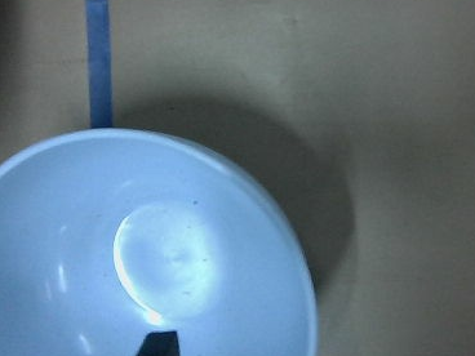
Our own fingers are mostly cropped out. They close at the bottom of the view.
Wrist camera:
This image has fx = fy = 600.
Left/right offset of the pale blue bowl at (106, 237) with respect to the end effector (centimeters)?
Left by 9.7 centimeters.
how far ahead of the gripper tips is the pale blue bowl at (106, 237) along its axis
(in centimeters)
8.4 centimeters.
